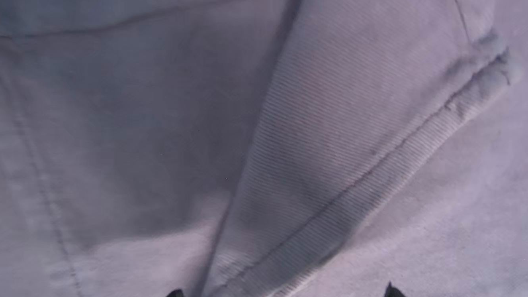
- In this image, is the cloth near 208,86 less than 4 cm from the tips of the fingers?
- No.
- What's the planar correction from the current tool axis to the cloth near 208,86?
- Left by 3.2 cm, up by 5.5 cm.
